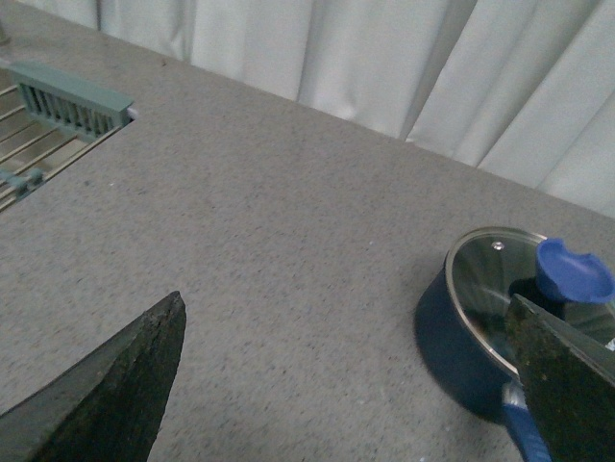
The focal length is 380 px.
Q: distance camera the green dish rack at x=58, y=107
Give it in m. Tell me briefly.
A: Roughly 0.574 m.
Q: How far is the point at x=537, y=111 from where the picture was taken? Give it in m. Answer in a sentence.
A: I'd estimate 0.530 m.
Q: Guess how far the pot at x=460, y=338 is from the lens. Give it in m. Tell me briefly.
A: About 0.304 m.
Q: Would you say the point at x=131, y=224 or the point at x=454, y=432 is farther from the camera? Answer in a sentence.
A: The point at x=131, y=224 sits farther back.
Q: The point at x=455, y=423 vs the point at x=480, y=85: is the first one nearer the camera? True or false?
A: true
